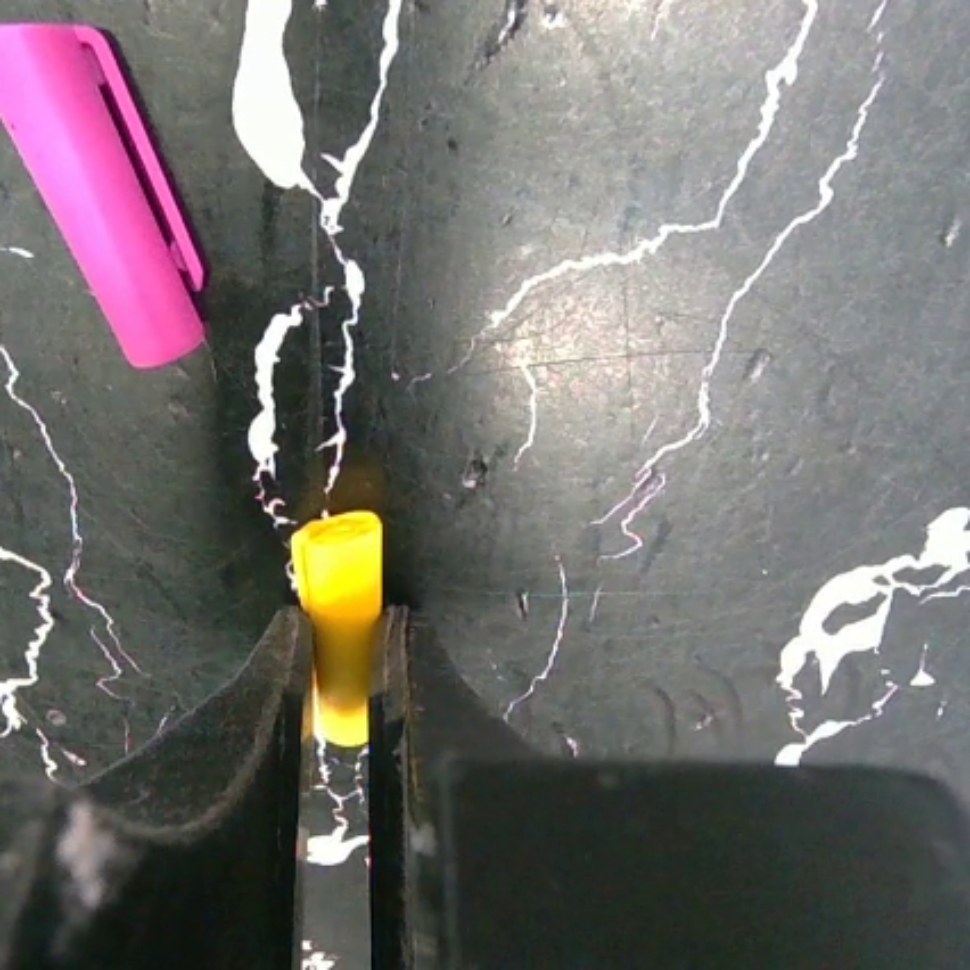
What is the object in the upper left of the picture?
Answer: It is a pink pen cap with a clip.
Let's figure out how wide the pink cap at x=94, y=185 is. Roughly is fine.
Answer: About 15mm.
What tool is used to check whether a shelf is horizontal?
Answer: A spirit level
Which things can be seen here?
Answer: A pink pen cap, a yellow cap-like piece, black gripper fingers and a dark marble-patterned surface.
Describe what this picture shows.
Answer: A dark gripper has a small yellow piece between its fingers above a black surface with white veins, and a pink pen cap lies nearby.
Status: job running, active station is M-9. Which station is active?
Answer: M-9
